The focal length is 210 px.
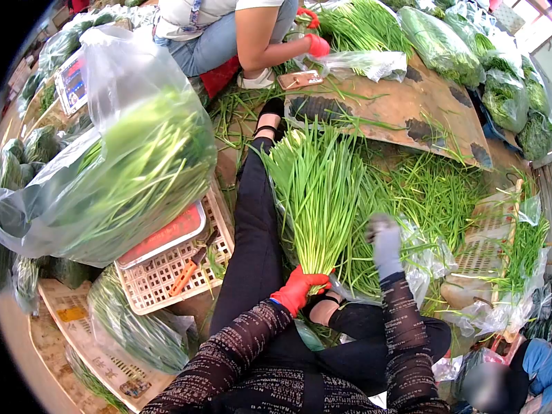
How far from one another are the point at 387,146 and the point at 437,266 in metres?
0.548

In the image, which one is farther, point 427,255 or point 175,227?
point 427,255

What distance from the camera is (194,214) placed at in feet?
1.467

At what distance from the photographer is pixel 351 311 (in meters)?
0.509

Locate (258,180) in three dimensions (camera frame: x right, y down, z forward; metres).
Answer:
(-0.048, -0.073, 0.579)

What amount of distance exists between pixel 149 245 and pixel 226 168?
39.6 centimetres

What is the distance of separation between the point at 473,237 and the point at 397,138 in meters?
0.565

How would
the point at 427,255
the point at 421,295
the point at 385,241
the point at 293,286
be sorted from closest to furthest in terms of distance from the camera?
the point at 385,241 < the point at 293,286 < the point at 421,295 < the point at 427,255

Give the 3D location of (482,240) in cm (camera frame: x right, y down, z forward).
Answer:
(83.7, 13.4, 54.7)

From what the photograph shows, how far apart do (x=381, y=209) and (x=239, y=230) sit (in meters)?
0.467

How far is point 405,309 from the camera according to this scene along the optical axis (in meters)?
0.299

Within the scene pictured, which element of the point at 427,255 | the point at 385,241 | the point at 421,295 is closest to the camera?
the point at 385,241

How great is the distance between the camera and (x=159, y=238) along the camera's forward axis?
432mm

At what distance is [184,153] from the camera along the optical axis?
306 millimetres

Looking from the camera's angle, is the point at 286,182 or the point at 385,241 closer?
the point at 385,241

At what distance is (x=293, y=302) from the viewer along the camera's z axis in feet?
1.344

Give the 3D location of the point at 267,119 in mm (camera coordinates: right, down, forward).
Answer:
(-33, -292, 668)

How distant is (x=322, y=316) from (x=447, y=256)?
0.554 metres

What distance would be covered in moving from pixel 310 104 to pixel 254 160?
1.046ft

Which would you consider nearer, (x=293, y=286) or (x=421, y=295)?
(x=293, y=286)

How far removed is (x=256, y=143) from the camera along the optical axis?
642mm

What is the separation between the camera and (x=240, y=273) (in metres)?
0.463

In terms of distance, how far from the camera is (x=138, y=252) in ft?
1.377
